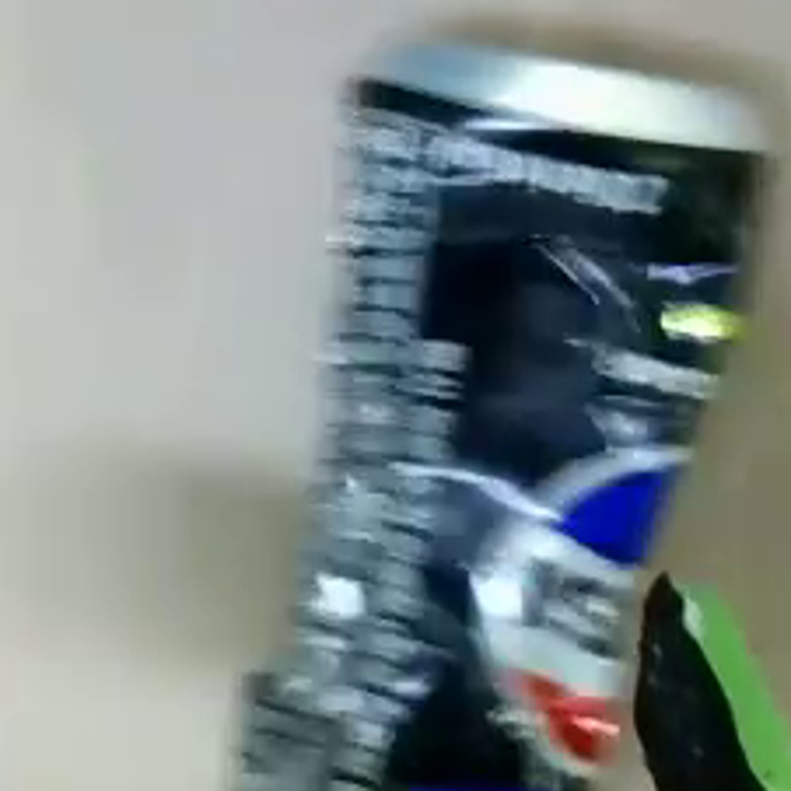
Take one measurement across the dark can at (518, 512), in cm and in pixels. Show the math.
Physical size ≈ 4.1 cm
Endpoints: (319, 477), (650, 536)
Size in the image = sqrt((650 - 319)^2 + (536 - 477)^2) = 336 px
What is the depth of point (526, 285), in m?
0.139
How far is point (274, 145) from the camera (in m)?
0.190
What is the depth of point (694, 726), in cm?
12.0
